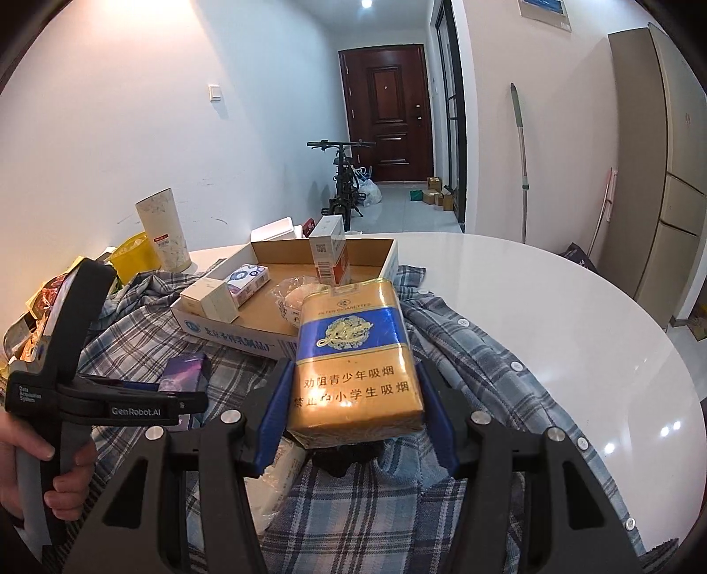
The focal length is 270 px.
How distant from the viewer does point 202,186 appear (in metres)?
1.05

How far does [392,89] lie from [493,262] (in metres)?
3.92

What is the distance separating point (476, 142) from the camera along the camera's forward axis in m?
1.14

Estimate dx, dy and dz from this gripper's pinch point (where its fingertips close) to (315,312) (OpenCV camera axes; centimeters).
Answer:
(-2.0, -2.8, 1.0)

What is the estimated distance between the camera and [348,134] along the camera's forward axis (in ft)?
11.51

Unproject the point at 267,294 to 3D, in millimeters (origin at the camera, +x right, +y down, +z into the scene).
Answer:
(-114, -1, 351)

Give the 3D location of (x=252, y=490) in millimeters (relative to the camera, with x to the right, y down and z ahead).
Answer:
(-66, 128, 136)

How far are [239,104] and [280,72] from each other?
700 millimetres

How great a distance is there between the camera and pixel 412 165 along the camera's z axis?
3656 mm

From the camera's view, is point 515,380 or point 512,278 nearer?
point 515,380

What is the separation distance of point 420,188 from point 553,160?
2.55 metres

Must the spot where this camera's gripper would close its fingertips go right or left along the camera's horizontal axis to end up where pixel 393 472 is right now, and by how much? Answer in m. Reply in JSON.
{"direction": "right", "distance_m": 0.026}

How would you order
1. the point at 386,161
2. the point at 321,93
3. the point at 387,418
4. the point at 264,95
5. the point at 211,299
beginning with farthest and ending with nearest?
the point at 386,161, the point at 321,93, the point at 264,95, the point at 211,299, the point at 387,418

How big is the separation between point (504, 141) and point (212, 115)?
146.3 cm

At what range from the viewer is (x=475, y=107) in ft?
3.37

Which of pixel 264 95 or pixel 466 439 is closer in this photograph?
pixel 466 439

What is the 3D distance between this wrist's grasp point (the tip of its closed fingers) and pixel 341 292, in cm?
4.3

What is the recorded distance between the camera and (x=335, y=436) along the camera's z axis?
92 millimetres

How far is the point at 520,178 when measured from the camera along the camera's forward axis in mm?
1125

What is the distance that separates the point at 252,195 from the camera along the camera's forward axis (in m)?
1.47

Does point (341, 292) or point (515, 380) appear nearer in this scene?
point (341, 292)

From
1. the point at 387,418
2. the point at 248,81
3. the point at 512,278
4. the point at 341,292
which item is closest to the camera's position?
the point at 387,418

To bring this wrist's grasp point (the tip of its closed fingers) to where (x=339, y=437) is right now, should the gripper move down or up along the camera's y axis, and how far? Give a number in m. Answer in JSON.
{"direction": "down", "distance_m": 0.018}

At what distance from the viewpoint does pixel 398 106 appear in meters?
3.16

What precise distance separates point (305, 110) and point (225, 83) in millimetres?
1197

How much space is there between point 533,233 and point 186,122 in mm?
1854

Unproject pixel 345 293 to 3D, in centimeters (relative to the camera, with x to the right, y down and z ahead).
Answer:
(-0.4, -0.1, 14.7)
